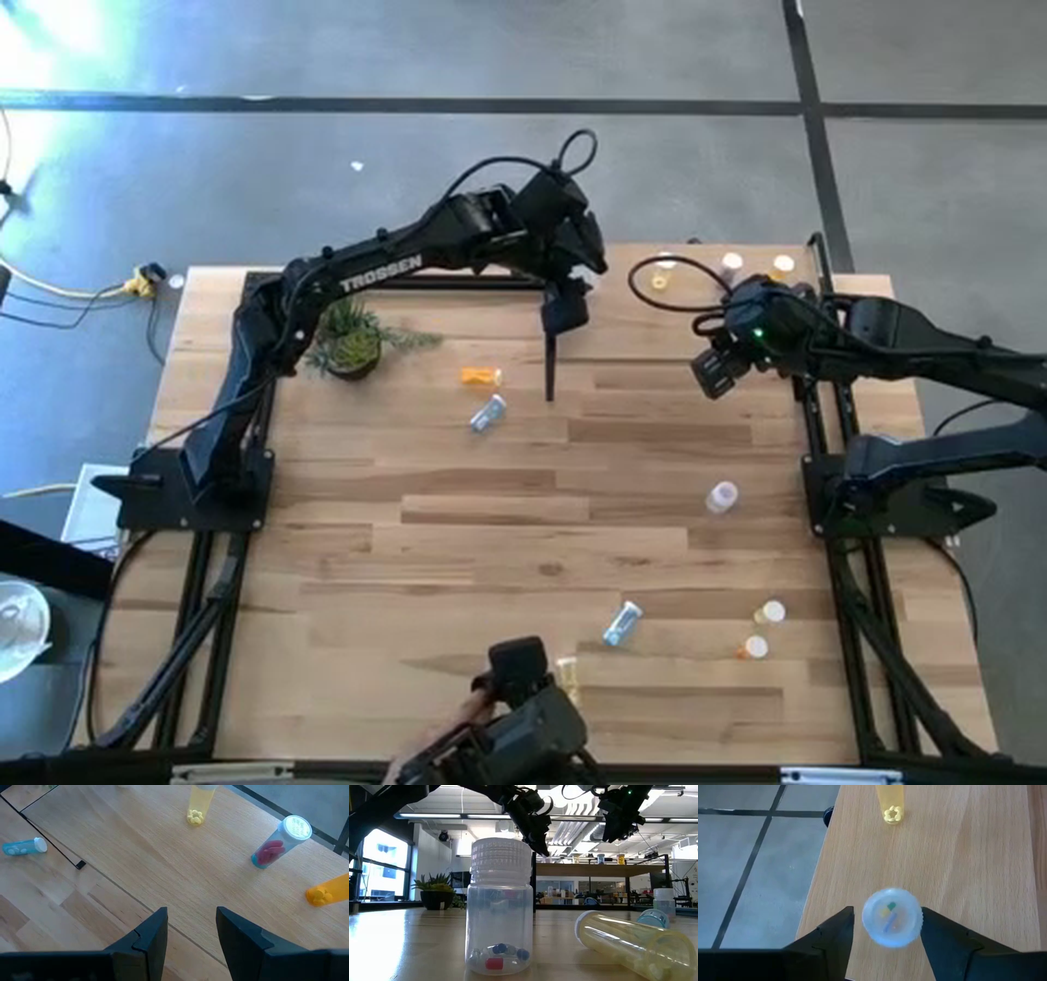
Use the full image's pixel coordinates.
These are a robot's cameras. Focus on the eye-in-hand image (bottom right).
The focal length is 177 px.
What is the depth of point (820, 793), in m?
1.596
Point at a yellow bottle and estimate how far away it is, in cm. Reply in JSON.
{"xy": [890, 801], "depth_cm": 15.2}
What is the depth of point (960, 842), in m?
0.155
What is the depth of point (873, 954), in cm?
14.2
